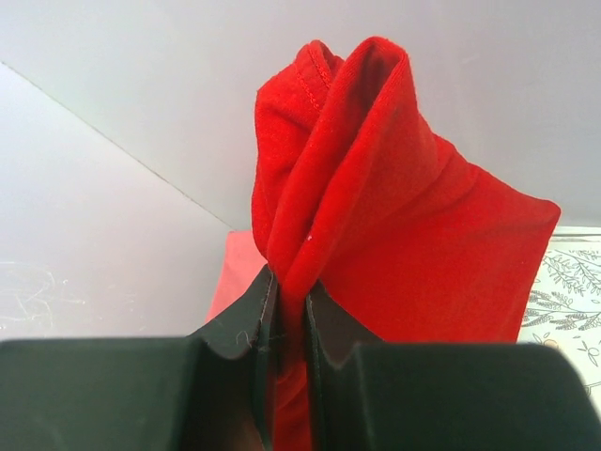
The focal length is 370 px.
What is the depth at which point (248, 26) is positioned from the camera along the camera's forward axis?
0.842 feet

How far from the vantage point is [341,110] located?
11.8cm

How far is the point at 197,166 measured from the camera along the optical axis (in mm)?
454

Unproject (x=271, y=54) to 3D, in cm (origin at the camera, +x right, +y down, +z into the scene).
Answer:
(-1.6, -12.9, 27.3)

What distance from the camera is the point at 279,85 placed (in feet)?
0.431

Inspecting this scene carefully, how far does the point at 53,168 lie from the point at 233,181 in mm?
197

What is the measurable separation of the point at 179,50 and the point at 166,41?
1.1 centimetres

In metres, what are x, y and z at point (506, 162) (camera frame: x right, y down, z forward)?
(0.177, -0.055, 0.302)

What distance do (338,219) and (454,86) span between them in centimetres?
19.6

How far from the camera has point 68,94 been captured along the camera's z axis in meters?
0.382

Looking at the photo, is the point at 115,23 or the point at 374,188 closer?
the point at 374,188

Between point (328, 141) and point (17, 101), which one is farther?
point (17, 101)

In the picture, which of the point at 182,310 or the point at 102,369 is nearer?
the point at 102,369

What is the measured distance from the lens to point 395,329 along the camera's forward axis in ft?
0.517

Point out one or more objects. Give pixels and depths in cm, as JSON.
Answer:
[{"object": "bright red t-shirt", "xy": [376, 207], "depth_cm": 13.9}]

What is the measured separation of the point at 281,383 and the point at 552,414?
0.098 meters

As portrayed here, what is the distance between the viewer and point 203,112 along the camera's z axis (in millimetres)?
355

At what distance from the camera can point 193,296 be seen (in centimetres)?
53.1
